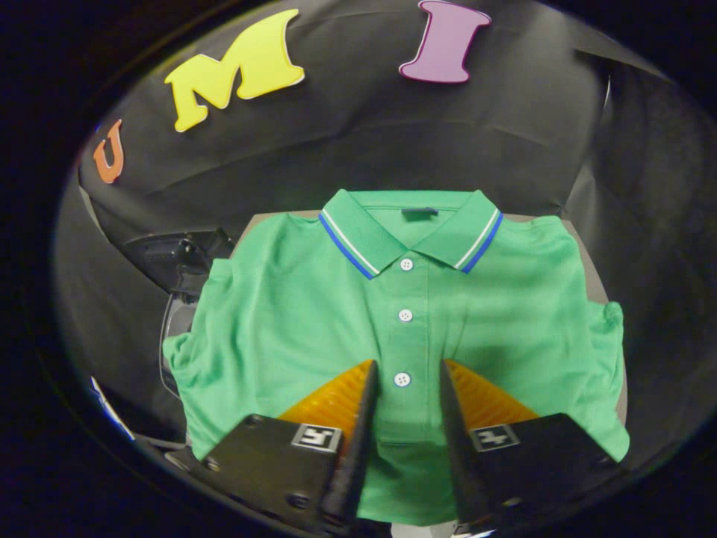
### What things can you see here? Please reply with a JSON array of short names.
["green polo shirt", "orange letter U", "yellow letter M", "purple letter I", "black backdrop", "gripper jaws"]

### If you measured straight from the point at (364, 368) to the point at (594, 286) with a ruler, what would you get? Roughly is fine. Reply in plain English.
Somewhere around 19 cm.

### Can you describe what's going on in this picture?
A green polo shirt is laid out flat in front of a two-fingered gripper with black and orange jaws. Behind it is a dark, wrinkled backdrop with colourful cut-out letters on it. The view is rounded and dark at the corners, as if taken through a fisheye lens.

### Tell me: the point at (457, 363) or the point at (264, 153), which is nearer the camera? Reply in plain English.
The point at (457, 363) is nearer the lens.

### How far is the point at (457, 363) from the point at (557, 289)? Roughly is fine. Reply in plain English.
Somewhere around 9 cm.

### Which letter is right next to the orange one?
The yellow M

